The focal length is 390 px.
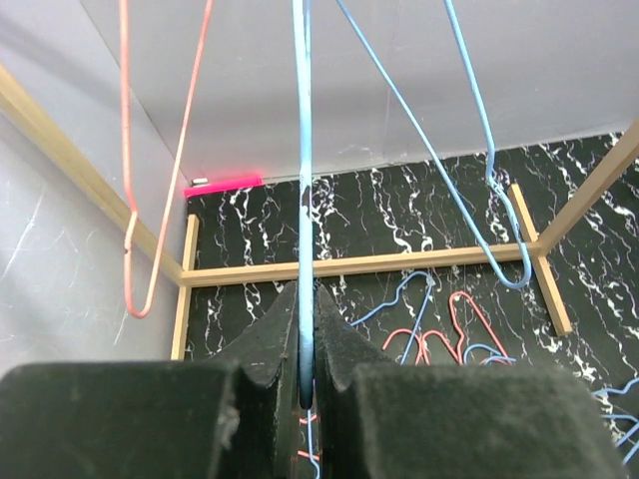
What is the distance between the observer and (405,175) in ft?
2.49

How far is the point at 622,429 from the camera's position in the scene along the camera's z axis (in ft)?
1.70

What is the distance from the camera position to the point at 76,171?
41.0 centimetres

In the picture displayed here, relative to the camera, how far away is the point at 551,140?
0.77 m

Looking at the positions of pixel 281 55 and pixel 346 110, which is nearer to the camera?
pixel 281 55

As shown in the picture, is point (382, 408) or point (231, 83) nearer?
point (382, 408)

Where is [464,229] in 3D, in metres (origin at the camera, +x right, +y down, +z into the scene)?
(0.269, -0.023, 0.690)

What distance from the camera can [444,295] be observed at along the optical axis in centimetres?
63.4

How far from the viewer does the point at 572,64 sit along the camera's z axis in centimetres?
63.0

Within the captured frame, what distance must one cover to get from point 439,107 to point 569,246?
1.064ft

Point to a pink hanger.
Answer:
(131, 200)

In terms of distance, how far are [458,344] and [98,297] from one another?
504mm

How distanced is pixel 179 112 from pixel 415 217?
1.482 ft

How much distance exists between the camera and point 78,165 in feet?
1.33

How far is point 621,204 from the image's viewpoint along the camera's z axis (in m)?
0.68

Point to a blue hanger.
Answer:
(303,149)

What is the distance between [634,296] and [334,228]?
488mm

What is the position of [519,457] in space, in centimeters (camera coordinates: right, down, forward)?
(1.5, 1.6, 2.8)

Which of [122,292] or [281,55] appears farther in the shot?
[281,55]
